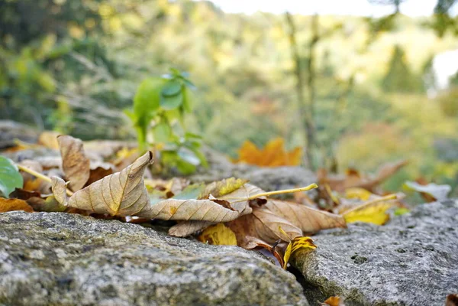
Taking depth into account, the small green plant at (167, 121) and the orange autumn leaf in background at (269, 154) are 11.0 inches apart.
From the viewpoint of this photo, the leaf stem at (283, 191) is 16.8 inches away.
